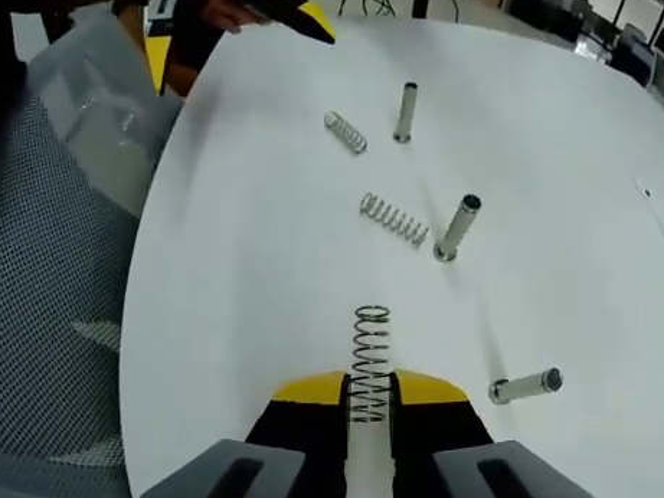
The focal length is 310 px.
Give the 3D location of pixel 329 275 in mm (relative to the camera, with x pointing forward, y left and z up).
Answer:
(198, 2, -17)

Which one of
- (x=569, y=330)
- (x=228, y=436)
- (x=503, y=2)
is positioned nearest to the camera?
(x=228, y=436)

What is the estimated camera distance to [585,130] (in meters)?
0.30

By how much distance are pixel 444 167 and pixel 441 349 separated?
0.510ft

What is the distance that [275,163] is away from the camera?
0.25 m

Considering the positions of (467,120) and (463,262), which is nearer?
(463,262)

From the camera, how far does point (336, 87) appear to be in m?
0.31

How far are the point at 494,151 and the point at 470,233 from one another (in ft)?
0.37

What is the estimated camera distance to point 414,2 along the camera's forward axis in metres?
0.52

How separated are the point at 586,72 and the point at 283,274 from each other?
0.79 metres

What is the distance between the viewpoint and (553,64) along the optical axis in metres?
0.42

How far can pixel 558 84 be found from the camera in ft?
1.19

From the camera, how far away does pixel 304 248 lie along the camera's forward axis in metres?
0.21

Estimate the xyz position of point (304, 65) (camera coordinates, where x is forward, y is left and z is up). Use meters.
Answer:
(0.347, 0.040, 0.238)

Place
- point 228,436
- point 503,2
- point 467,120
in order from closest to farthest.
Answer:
1. point 228,436
2. point 467,120
3. point 503,2

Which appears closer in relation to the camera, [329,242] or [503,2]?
[329,242]

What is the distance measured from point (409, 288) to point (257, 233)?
0.369ft

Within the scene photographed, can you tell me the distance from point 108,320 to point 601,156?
1.846 feet

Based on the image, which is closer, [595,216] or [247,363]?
[247,363]

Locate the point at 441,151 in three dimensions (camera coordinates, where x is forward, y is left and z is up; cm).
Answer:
(25.7, -9.9, 8.9)

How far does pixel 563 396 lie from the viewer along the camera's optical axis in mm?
144

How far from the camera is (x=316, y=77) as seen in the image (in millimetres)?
329

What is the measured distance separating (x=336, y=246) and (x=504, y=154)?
0.646 ft
